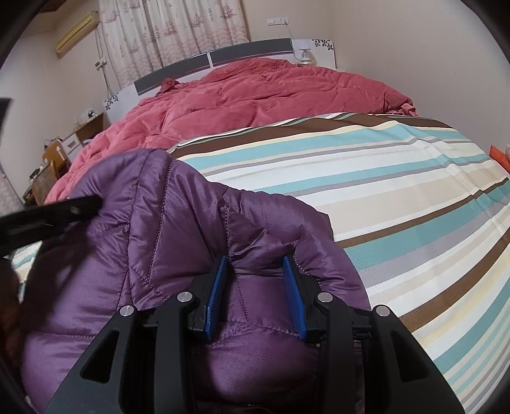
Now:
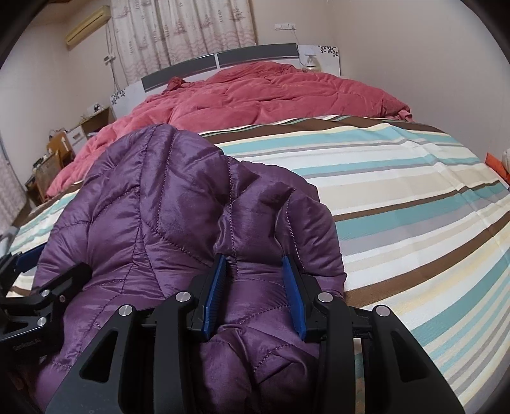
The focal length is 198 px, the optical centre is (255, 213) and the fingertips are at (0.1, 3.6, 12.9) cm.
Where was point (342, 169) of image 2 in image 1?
[353, 178]
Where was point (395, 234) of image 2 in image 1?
[416, 256]
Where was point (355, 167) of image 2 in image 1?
[367, 175]
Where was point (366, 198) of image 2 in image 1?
[382, 213]
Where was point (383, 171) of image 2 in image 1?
[397, 178]
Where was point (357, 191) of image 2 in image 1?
[373, 205]
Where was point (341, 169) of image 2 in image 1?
[352, 178]
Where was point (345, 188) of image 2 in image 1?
[359, 202]
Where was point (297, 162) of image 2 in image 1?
[304, 171]
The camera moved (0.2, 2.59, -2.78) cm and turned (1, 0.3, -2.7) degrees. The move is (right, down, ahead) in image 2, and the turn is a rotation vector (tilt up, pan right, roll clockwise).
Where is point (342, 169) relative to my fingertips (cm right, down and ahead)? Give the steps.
Match in image 1: (353, 178)
Lens distortion: too large to triangulate
Depth by eye ≈ 23.6 cm
Right of the camera ≈ 11.4 cm
Down from the camera ≈ -5.7 cm
Offset = (right, down, depth) - fingertips = (11.4, -5.7, 23.6) - (0.1, 3.6, 12.9) = (11.3, -9.3, 10.7) cm
If I closed now, would that point be between the fingertips? no
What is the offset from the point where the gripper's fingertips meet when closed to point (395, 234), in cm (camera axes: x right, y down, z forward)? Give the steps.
Match in image 1: (416, 256)
Lens distortion: too large to triangulate
Depth by eye ≈ 15.2 cm
Right of the camera ≈ 13.3 cm
Down from the camera ≈ 2.0 cm
Offset = (right, down, depth) - fingertips = (13.3, 2.0, 15.2) - (0.1, 3.6, 12.9) = (13.2, -1.6, 2.3) cm
If I closed now, would that point be between the fingertips? no
